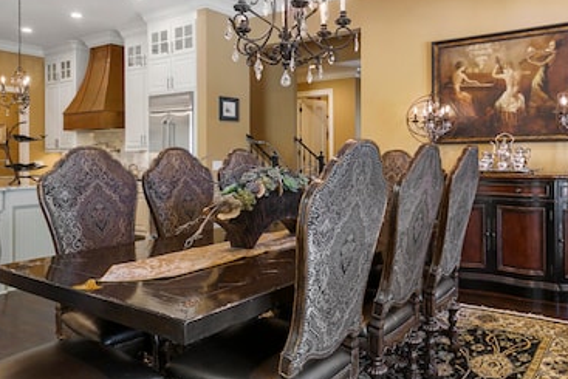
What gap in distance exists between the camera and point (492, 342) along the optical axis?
9.63 ft

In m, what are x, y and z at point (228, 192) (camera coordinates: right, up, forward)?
(-0.24, -0.01, 2.09)

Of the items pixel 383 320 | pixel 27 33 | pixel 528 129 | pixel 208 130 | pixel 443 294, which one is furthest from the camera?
pixel 27 33

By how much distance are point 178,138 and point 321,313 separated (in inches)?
189

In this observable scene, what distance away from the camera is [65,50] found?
26.4 ft

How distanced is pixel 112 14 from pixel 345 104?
4919mm

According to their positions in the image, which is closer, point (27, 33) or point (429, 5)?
point (429, 5)

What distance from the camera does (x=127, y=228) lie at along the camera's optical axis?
268 cm

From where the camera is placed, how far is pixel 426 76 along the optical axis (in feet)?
15.5

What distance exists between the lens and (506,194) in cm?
385

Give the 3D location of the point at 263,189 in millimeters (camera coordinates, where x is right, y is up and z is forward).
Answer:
(-82, 5, 2053)

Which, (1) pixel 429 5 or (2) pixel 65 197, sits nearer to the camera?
(2) pixel 65 197

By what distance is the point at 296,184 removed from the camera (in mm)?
2164

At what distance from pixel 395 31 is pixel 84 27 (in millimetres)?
4648

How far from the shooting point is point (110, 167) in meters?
2.58

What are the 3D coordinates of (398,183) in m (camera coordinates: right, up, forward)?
(0.46, 0.03, 1.91)

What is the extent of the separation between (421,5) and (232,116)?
2584mm

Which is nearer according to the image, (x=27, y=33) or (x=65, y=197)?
(x=65, y=197)

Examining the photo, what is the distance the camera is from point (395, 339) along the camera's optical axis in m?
2.12

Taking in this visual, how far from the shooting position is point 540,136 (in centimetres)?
409

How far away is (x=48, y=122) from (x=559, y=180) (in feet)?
25.8

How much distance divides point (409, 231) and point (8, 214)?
12.7 ft

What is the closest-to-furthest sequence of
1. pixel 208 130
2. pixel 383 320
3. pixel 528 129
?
pixel 383 320 < pixel 528 129 < pixel 208 130
